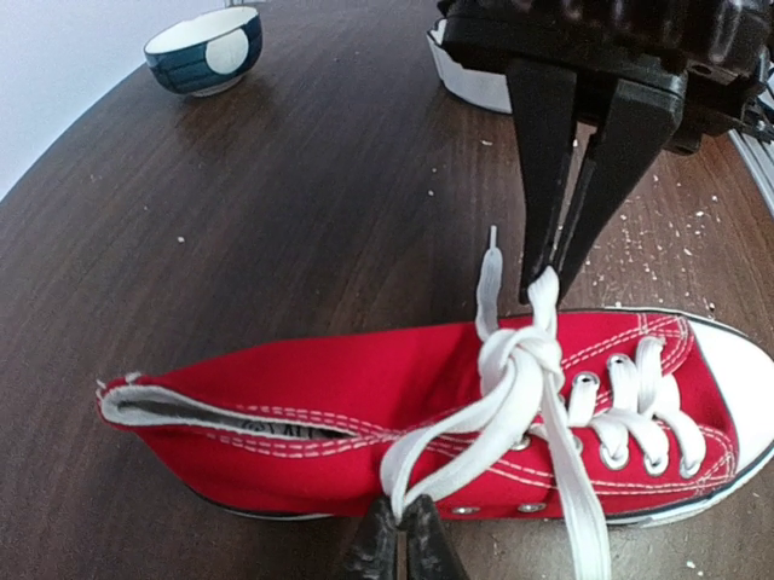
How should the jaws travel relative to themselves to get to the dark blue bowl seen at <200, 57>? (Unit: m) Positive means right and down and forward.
[-0.166, -0.160, 0.260]
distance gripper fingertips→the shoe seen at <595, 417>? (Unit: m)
0.068
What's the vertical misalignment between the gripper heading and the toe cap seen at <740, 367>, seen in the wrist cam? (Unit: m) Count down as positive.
-0.015
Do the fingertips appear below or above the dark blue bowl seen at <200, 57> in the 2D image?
Below
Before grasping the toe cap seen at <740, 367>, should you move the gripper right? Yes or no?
Yes
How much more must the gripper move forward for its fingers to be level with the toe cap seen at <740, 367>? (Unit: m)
0.035
